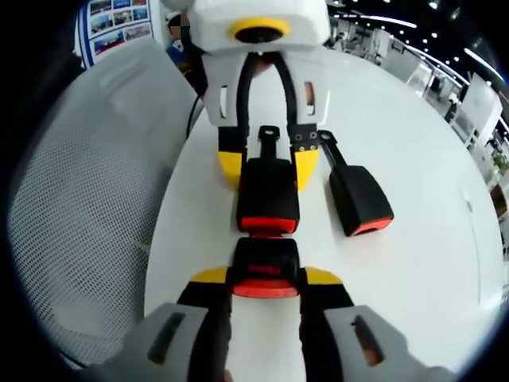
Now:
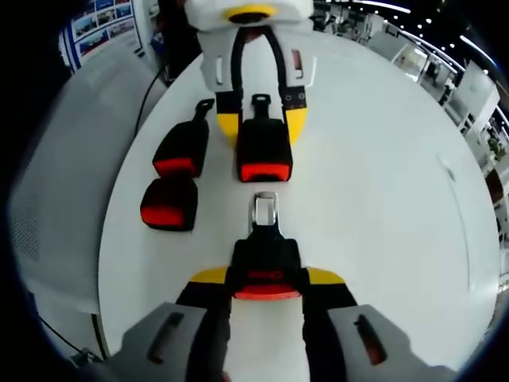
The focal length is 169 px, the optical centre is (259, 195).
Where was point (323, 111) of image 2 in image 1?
[382, 154]
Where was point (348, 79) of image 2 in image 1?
[387, 112]
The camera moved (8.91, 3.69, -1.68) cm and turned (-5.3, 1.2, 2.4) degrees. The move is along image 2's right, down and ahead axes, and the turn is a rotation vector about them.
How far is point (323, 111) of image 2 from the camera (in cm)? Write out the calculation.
Match in image 1: (382, 154)
Lens distortion: too large to triangulate
Estimated depth: about 22.3 cm
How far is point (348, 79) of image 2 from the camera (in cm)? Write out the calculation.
Match in image 1: (387, 112)
Lens distortion: too large to triangulate
Estimated depth: about 30.3 cm
